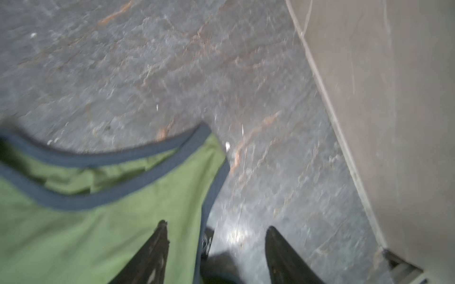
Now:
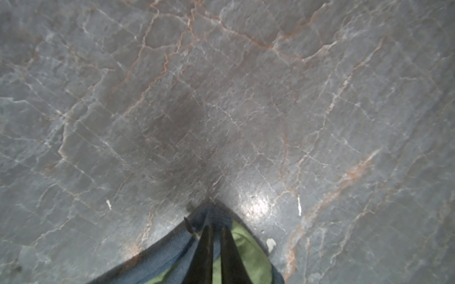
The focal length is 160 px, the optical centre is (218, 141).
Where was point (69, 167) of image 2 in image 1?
[145, 87]
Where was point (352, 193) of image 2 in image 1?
[268, 130]
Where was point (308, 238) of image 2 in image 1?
[246, 147]
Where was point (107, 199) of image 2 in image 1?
[157, 105]
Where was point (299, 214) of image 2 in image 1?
[242, 134]
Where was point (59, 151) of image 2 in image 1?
[143, 80]
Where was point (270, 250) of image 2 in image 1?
[227, 149]
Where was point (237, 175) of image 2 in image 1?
[215, 108]
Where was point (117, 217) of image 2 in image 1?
[159, 114]
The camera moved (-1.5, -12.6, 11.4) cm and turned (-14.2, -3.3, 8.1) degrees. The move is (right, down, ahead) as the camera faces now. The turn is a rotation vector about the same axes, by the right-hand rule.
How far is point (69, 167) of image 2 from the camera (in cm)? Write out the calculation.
Same point in image 1: (145, 87)
Lens distortion: small
With the camera's turn undone = (145, 87) rotated by (14.2, 3.3, -8.1) degrees = (138, 52)
Parallax in y = 52 - 167 = -115 px
Pixels from centre = 52 - 141 = -89 px
Depth = (focal length * move down - pixels from centre * move ahead) / parallax = (160 * (-12.6) - (-89) * 11.4) / (-115) = (-2016 - (-1014.6)) / (-115) = -1001.4 / (-115) = 8.7 cm
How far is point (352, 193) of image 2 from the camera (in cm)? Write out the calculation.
Same point in image 1: (268, 130)
Lens distortion: small
With the camera's turn undone = (268, 130) rotated by (14.2, 3.3, -8.1) degrees = (276, 80)
Parallax in y = 80 - 193 = -113 px
Pixels from centre = 80 - 141 = -61 px
Depth = (focal length * move down - pixels from centre * move ahead) / parallax = (160 * (-12.6) - (-61) * 11.4) / (-113) = (-2016 - (-695.4)) / (-113) = -1320.6 / (-113) = 11.7 cm
